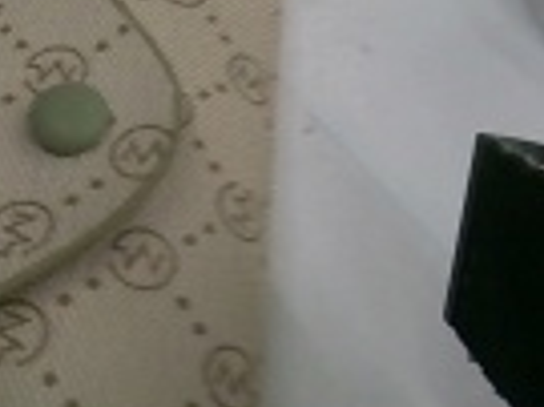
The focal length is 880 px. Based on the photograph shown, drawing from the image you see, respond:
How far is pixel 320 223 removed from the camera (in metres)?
0.148

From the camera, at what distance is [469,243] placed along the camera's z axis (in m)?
0.111

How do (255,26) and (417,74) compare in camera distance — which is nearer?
(255,26)

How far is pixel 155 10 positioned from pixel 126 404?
0.061 metres

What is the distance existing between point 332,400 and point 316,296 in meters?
0.017

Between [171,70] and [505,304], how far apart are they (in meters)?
0.049

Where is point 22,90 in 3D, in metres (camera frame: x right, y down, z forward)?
(-0.033, -0.015, 0.111)

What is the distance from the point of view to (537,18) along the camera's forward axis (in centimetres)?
18.2

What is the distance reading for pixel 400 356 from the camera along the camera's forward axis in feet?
0.451

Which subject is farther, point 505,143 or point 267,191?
point 267,191

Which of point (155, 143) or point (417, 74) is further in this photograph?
point (417, 74)

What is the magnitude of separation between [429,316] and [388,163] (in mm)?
29

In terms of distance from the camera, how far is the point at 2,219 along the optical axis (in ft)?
0.330

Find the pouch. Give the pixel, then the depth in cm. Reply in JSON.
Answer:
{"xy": [82, 223], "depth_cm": 10.1}

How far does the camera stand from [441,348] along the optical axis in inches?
5.51

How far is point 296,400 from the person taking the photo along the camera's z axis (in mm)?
130

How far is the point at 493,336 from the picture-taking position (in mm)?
107

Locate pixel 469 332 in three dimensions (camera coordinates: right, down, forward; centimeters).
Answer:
(2.2, 1.5, 11.1)
